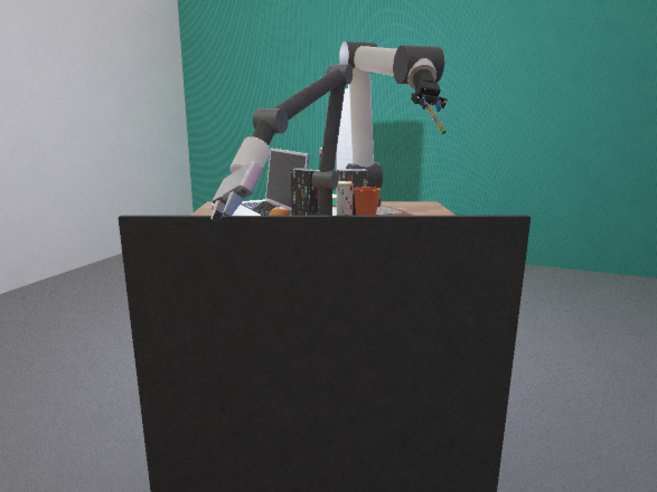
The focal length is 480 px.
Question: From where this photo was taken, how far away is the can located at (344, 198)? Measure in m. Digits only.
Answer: 1.53

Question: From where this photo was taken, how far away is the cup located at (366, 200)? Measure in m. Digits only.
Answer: 1.53

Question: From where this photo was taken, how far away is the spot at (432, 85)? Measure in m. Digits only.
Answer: 1.35

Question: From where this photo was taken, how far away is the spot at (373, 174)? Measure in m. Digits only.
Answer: 1.82

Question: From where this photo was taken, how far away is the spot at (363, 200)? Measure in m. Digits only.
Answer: 1.53

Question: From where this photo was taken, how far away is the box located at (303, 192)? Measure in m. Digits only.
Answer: 1.46

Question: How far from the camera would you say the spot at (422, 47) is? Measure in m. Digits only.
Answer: 1.43

